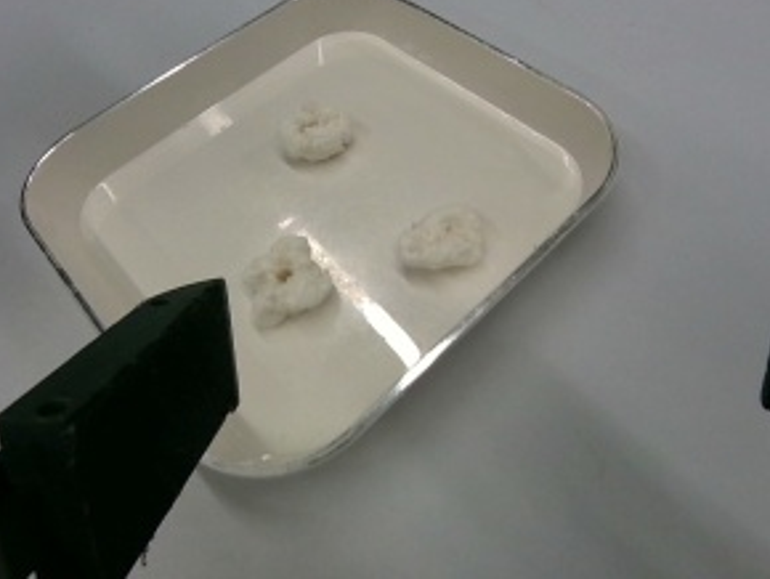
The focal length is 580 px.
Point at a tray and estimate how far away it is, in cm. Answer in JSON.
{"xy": [165, 192], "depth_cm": 19.9}
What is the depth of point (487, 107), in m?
0.207
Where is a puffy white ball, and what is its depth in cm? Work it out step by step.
Position in the image: (288, 282)
Edges: (251, 295), (315, 263)
Apparent size = √((315 − 251)² + (295 − 263)²) = 72 px
Actual size ≈ 2.0 cm
Distance = focal length × actual size ÷ apparent size = 580 × 2.0 ÷ 72 = 16.1 cm
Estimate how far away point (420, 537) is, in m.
0.135
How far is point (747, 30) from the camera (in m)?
0.221
